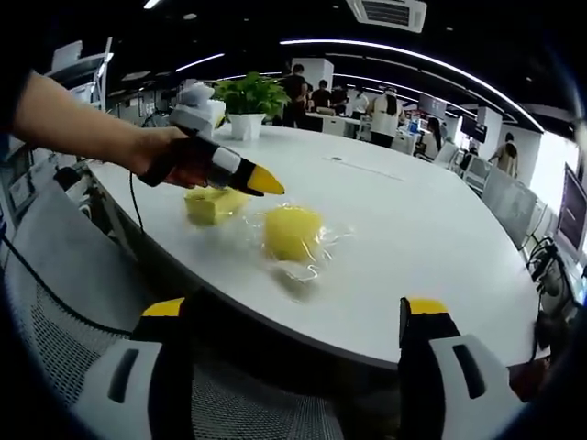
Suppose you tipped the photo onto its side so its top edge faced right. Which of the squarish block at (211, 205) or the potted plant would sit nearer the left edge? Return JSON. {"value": "the squarish block"}
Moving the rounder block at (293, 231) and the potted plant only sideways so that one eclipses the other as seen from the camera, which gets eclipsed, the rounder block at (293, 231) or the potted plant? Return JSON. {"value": "the potted plant"}
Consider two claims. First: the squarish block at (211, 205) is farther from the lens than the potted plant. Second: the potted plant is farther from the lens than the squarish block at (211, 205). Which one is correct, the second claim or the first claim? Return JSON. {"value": "the second claim"}
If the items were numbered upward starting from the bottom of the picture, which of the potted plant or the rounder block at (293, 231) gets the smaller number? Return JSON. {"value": "the rounder block"}
